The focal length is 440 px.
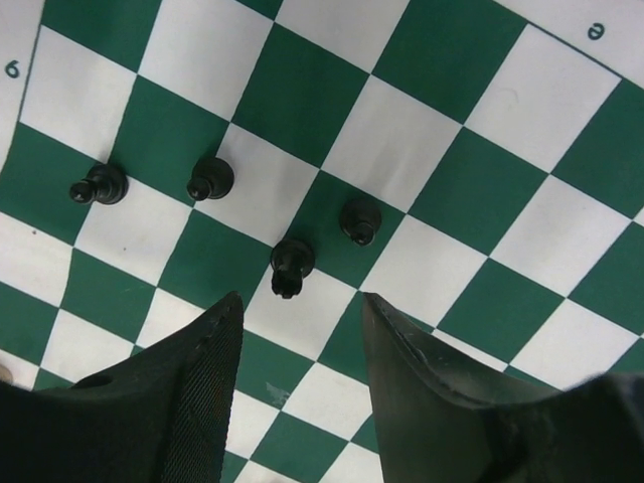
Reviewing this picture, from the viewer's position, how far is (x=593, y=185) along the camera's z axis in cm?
16.0

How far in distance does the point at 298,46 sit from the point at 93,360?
0.542 feet

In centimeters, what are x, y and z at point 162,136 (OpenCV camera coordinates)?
(-6.0, -3.9, 16.0)

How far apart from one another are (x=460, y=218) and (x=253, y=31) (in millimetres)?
100

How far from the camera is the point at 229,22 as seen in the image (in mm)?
146

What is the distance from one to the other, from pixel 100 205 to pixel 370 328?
11.9cm

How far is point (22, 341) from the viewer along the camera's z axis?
7.72 inches

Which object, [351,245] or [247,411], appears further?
[247,411]

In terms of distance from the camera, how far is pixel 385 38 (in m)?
0.15

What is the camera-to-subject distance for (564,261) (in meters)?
0.17

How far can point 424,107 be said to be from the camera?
0.15 metres

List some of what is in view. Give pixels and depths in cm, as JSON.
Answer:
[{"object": "black pawn", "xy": [292, 264], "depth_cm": 15.9}, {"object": "board", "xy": [478, 181], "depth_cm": 16.2}]

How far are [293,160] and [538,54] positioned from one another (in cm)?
8.9

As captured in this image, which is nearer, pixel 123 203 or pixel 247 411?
pixel 123 203

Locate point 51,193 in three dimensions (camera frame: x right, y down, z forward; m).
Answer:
(-0.109, -0.019, 0.170)

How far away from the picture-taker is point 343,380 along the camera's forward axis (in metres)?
0.20

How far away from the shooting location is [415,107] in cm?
15.3
